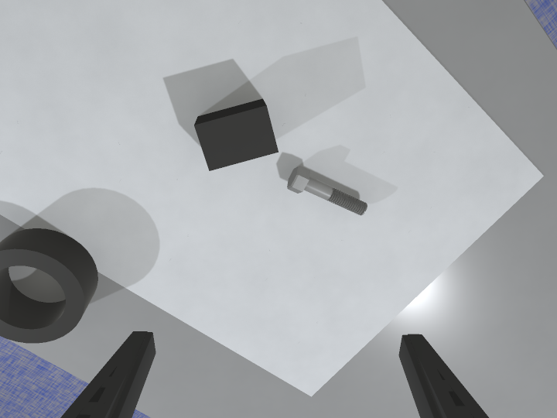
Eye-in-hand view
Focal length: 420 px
Can you see whether the block @ (236, 135) or the bolt @ (323, 190) is farther from the camera?
Options: the block | the bolt
=> the bolt
How far apart are the bolt @ (323, 190) and the block @ (236, 135) in real space, point to point?
Options: 4.6 in | 21.3 in | 9.9 in
=> 4.6 in
Depth estimate for the surface at (305, 170), please.
Options: 60.2 in | 32.2 in | 9.2 in | 17.2 in
=> 17.2 in
So how far away from us is the surface at (482, 30) in this picture?
Options: 8.9 in | 16.5 in
=> 16.5 in
The surface at (490, 299) or the surface at (66, 313): which one is farther away from the camera?
Options: the surface at (490, 299) | the surface at (66, 313)
=> the surface at (490, 299)
Please compute the straight-line distance between the surface at (506, 138) and the surface at (305, 170).
Options: 5.4 in | 3.2 in | 9.1 in
=> 9.1 in
Estimate depth: the surface at (350, 141).
Options: 17.6 in | 3.8 in | 10.6 in | 6.3 in
=> 17.6 in
